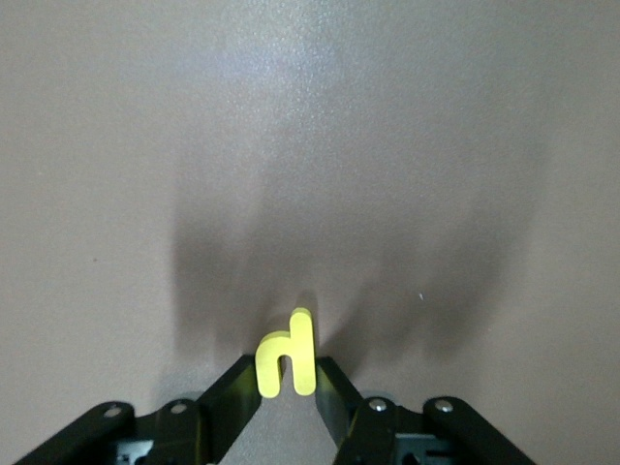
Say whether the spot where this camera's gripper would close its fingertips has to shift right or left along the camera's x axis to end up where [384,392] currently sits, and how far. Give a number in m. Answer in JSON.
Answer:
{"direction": "right", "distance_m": 0.040}

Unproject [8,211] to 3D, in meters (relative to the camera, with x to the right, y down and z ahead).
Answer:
(-0.119, -0.009, 0.146)

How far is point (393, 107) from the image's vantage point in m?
0.139

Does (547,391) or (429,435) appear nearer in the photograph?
(429,435)

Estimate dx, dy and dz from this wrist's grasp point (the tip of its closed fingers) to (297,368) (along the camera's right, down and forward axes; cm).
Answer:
(0.5, -0.8, -2.0)

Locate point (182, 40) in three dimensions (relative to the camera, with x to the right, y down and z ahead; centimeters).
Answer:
(-4.8, -7.2, 13.8)

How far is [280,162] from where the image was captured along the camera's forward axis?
0.466 feet

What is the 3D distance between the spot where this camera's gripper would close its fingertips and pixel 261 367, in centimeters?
2.3

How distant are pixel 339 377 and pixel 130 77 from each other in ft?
0.444

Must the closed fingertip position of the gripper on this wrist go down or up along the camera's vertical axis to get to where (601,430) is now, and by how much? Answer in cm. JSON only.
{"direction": "down", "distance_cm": 2.1}

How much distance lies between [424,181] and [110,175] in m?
0.120

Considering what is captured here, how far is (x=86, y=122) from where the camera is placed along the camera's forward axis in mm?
141

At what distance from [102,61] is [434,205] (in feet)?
0.447

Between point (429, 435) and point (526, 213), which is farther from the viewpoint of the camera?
point (526, 213)

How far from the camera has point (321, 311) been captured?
14.9 centimetres

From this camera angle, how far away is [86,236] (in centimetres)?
14.6

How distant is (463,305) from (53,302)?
0.164 meters

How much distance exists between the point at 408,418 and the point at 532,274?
0.259ft

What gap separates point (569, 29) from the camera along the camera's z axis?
13.6 centimetres

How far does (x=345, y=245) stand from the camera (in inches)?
5.73

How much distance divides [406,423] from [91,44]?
0.554 ft

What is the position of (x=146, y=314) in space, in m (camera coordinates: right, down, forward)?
(-0.066, 0.032, 0.150)

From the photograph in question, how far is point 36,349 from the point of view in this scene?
0.152 meters

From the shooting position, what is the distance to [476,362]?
15.0 centimetres

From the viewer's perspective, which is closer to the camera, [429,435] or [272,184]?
[429,435]
